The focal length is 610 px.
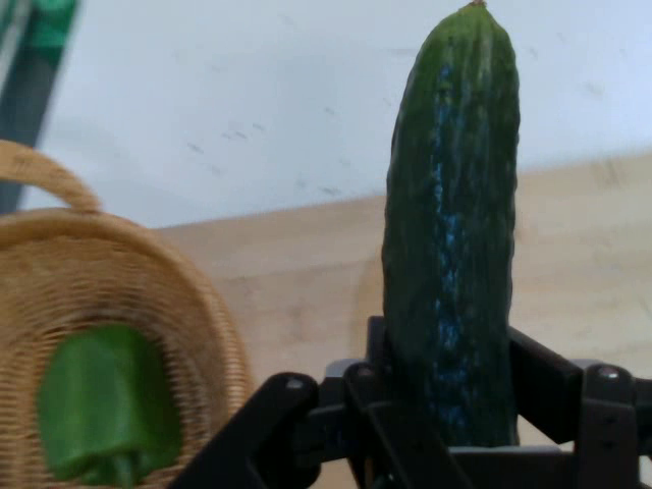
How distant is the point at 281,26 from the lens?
494 millimetres

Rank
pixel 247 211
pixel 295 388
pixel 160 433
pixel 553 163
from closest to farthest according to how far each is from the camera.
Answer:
pixel 295 388 → pixel 160 433 → pixel 553 163 → pixel 247 211

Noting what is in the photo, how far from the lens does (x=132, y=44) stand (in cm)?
52.1

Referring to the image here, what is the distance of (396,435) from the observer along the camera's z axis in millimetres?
104

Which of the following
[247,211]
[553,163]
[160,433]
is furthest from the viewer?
[247,211]

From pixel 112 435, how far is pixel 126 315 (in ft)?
0.363

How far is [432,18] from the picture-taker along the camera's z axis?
0.463m

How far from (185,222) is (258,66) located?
0.452 ft

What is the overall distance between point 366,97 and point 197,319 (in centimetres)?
20.3

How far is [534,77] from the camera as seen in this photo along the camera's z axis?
0.423 m

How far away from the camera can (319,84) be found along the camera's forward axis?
0.465 meters

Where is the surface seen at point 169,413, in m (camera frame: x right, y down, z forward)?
(-0.091, 0.098, 0.358)

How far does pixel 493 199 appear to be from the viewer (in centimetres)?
14.2

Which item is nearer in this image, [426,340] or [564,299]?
[426,340]

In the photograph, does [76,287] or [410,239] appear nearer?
[410,239]

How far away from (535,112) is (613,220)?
0.091 meters

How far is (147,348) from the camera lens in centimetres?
35.7

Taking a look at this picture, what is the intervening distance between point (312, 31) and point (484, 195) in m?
0.381

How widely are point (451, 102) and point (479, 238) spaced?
0.032 m

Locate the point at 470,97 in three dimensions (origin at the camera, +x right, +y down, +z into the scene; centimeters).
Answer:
(3.2, -3.3, 13.9)

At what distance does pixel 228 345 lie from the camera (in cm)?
31.0

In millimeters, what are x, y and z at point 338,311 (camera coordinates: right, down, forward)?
(8, 42, 386)

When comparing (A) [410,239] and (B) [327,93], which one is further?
(B) [327,93]
